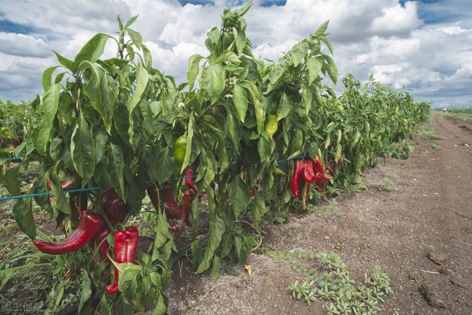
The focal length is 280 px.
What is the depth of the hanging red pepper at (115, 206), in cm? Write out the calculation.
Endpoints: (103, 192), (123, 220)
Physical size ≈ 18.3 cm
Size in the image = sqrt((123 - 103)^2 + (220 - 192)^2) = 34 px
Distance from the camera = focal length * physical size / size in the image = 280 * 18.3 / 34 = 150.7 cm
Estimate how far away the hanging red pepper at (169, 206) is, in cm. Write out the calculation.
Endpoints: (162, 184), (180, 232)
Physical size ≈ 30.4 cm
Size in the image = sqrt((180 - 162)^2 + (232 - 184)^2) = 51 px
Distance from the camera = focal length * physical size / size in the image = 280 * 30.4 / 51 = 166.9 cm
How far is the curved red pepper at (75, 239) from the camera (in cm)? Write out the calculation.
Endpoints: (43, 252), (101, 216)
Physical size ≈ 35.0 cm
Size in the image = sqrt((101 - 43)^2 + (252 - 216)^2) = 68 px
Distance from the camera = focal length * physical size / size in the image = 280 * 35.0 / 68 = 144.1 cm
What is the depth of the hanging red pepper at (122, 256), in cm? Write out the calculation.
Endpoints: (127, 226), (117, 292)
Physical size ≈ 34.1 cm
Size in the image = sqrt((127 - 117)^2 + (292 - 226)^2) = 67 px
Distance from the camera = focal length * physical size / size in the image = 280 * 34.1 / 67 = 142.5 cm
